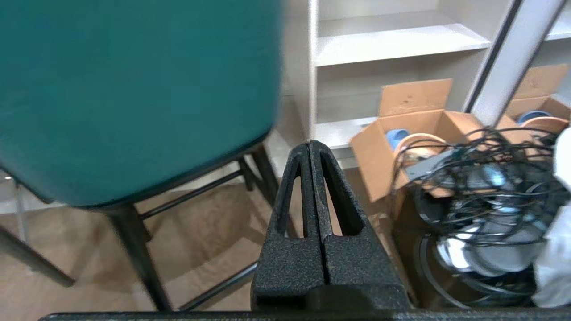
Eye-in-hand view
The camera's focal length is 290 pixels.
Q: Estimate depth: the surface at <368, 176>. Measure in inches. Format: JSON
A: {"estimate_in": 36.4}
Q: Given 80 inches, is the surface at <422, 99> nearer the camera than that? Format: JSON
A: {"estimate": true}
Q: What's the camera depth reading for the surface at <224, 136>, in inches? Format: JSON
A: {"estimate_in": 16.6}
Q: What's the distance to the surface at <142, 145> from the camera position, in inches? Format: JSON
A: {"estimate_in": 13.7}
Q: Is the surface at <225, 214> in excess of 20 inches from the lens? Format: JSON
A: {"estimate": true}
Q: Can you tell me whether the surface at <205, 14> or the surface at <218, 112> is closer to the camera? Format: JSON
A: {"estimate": "surface at <205, 14>"}
